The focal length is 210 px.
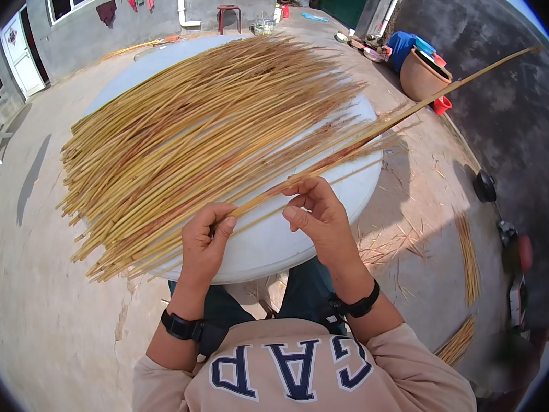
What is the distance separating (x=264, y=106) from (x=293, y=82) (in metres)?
0.136

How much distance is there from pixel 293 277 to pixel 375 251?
2.537ft

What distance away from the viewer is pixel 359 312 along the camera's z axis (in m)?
0.277

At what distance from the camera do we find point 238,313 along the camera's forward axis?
49.3cm

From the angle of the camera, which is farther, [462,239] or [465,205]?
[465,205]

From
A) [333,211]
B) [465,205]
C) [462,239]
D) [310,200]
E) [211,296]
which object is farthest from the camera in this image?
[465,205]

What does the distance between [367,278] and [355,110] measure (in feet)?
1.481

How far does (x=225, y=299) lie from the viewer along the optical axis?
0.529 meters

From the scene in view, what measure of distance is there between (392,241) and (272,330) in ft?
3.572

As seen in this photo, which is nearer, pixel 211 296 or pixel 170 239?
pixel 170 239

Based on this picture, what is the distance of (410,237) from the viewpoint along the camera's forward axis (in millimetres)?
1222

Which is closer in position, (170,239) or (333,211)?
(333,211)

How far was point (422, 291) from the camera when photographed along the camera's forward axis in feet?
3.448

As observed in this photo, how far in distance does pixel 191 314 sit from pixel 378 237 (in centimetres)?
118.8

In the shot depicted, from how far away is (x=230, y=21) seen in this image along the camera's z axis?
82.65 inches

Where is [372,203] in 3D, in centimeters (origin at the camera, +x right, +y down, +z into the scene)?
(61.9, -1.4, 123.5)

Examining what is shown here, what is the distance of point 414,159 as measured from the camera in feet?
5.195

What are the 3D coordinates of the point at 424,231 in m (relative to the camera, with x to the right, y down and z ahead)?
(1.118, 0.191, 1.268)

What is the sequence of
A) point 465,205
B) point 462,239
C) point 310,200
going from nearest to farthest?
point 310,200 < point 462,239 < point 465,205

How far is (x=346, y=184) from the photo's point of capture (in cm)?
41.9

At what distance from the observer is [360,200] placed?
411 mm

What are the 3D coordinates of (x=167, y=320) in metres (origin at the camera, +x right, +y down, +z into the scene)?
(-0.156, 0.169, 0.248)

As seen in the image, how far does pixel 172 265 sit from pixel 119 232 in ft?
0.380
